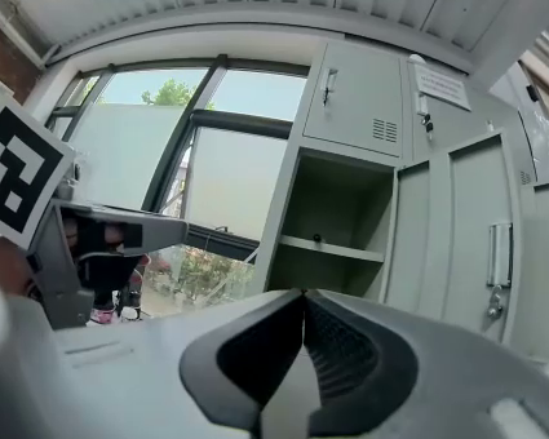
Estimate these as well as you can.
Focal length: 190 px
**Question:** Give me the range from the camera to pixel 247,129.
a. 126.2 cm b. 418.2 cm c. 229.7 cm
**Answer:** a. 126.2 cm

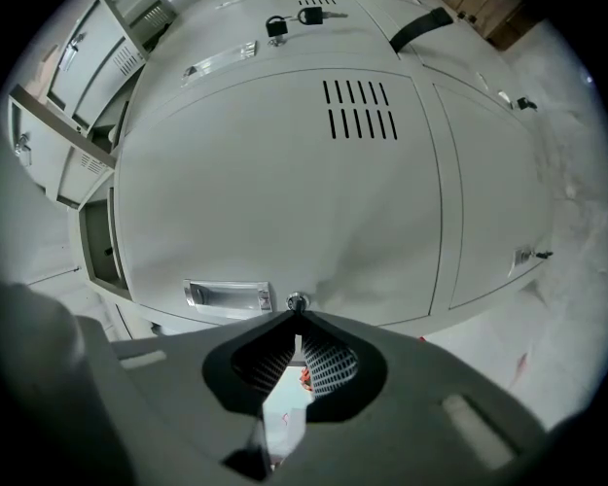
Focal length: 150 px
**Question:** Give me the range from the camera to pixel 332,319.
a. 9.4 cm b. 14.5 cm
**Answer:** a. 9.4 cm

